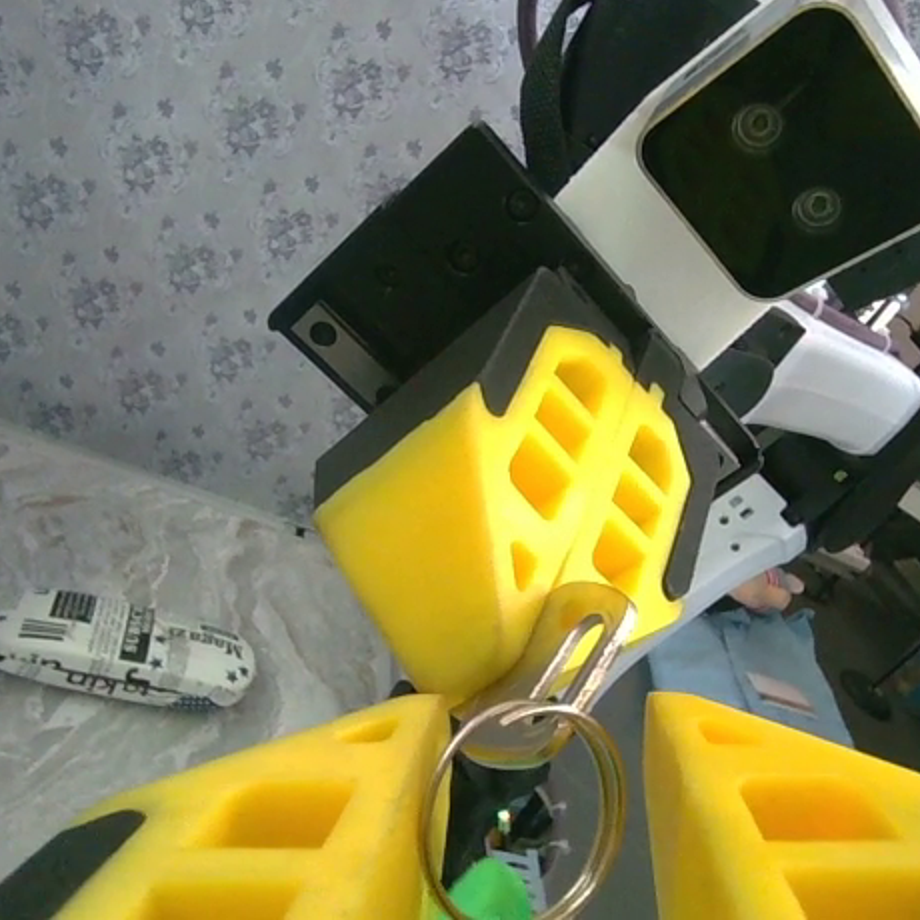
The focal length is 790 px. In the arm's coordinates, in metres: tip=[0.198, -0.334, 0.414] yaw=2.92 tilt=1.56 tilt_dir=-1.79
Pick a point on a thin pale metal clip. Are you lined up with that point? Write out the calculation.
Thin pale metal clip: at (577, 631)
Where the gripper would land, going straight down: (546, 736)
Error right in the picture ≈ -0.002 m
Error up in the picture ≈ 0.007 m
Picture right, in the arm's axes = (cos(yaw), sin(yaw)) = (cos(2.92), sin(2.92)) = (-0.976, 0.220)
Picture up, in the arm's axes = (-sin(yaw), cos(yaw)) = (-0.220, -0.976)
Move = error right · picture right + error up · picture up = -0.002 · (-0.976, 0.220) + 0.007 · (-0.220, -0.976) = (0.000, -0.007) m
New position = tip + move = (0.198, -0.334) + (0.000, -0.007) = (0.198, -0.341) m
Length of the move = √(0.000² + (-0.007)²) = 0.007 m
Lined up (within 0.02 m)? 0.007 < 0.02, so yes
